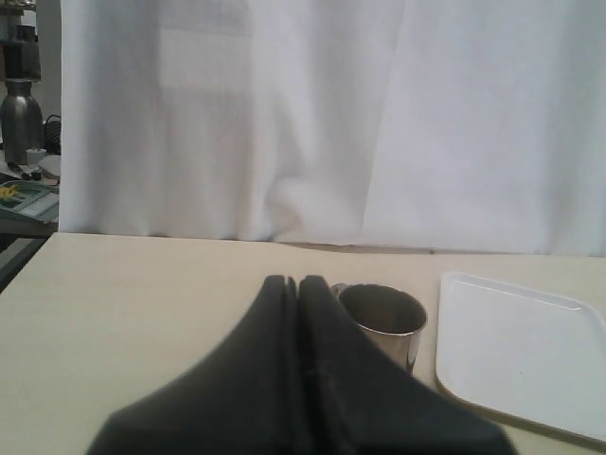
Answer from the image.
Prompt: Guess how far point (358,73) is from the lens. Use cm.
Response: 62.9

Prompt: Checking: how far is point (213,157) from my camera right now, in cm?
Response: 65.0

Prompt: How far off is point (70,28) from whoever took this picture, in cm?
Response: 57.4

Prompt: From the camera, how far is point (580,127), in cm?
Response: 70.1

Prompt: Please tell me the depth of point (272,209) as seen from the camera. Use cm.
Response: 68.9

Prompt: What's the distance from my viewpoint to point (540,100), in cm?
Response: 68.2

